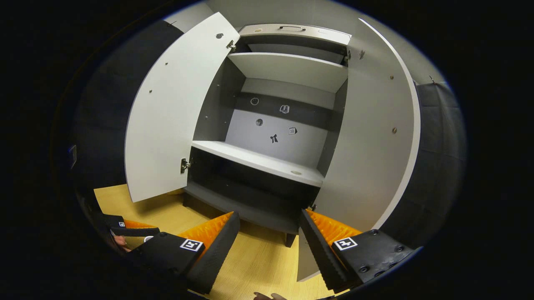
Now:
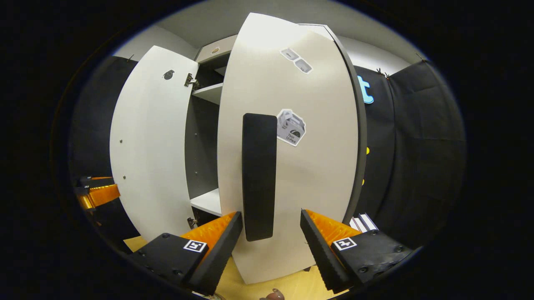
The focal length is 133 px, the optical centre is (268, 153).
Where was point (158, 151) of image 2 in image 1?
[187, 85]
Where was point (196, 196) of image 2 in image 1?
[198, 140]
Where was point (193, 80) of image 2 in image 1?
[233, 45]
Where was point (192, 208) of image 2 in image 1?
[191, 148]
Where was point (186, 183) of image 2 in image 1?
[195, 126]
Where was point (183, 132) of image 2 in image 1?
[211, 80]
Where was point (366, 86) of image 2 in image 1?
hidden
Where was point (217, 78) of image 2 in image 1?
[247, 51]
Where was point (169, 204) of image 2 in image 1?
[173, 135]
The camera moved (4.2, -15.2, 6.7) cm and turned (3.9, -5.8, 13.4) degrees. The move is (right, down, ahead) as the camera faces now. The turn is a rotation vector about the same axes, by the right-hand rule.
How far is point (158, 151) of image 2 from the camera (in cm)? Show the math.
Match in image 1: (187, 85)
Lens distortion: too large to triangulate
Depth ≈ 27.6 cm
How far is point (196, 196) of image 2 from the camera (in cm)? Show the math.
Match in image 1: (198, 140)
Lens distortion: too large to triangulate
Depth ≈ 43.2 cm
